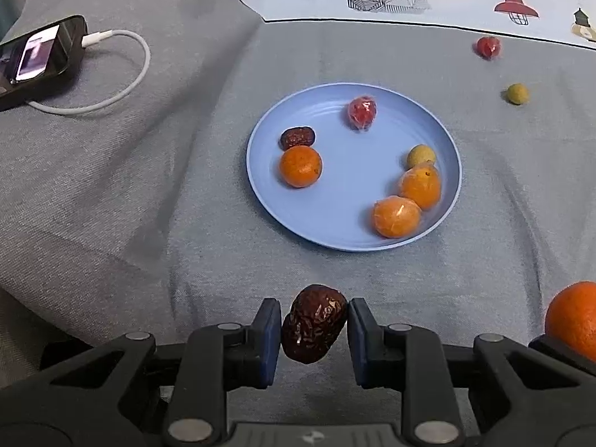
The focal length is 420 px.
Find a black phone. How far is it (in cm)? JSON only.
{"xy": [29, 68], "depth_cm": 22.6}
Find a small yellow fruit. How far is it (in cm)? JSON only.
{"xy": [419, 154], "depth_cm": 38.8}
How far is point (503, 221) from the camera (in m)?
0.371
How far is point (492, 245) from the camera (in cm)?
35.8
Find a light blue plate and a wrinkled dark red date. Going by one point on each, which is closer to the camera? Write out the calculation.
Light blue plate: pixel (363, 164), depth: about 40.1 cm
Wrinkled dark red date: pixel (316, 317), depth: about 13.6 cm
Compare the depths: 13.6 < 40.1
Closer to the camera: wrinkled dark red date
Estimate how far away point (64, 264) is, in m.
0.196
